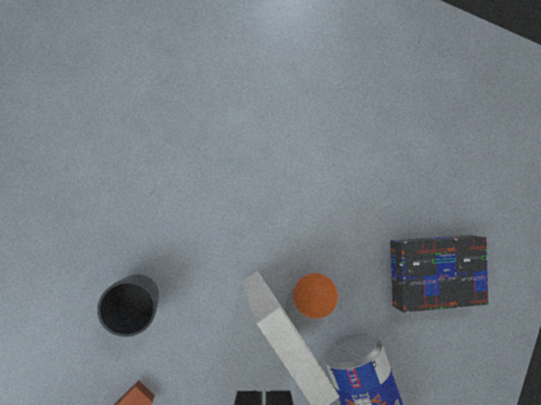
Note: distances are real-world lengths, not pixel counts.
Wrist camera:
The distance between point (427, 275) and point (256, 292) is 20.9 centimetres.
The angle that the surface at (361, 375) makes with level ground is 13°.
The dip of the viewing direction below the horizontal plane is 81°.
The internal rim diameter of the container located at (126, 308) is 5.0 centimetres.
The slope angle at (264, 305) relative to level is 90°.
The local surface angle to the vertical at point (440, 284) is 90°.
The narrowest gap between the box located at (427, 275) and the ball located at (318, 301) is 7.7 centimetres.
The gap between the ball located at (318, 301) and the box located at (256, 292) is 1.4 centimetres.
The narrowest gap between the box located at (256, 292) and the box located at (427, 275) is 12.0 centimetres.
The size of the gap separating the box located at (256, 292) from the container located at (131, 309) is 8.8 centimetres.
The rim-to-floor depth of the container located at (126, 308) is 4.9 centimetres.
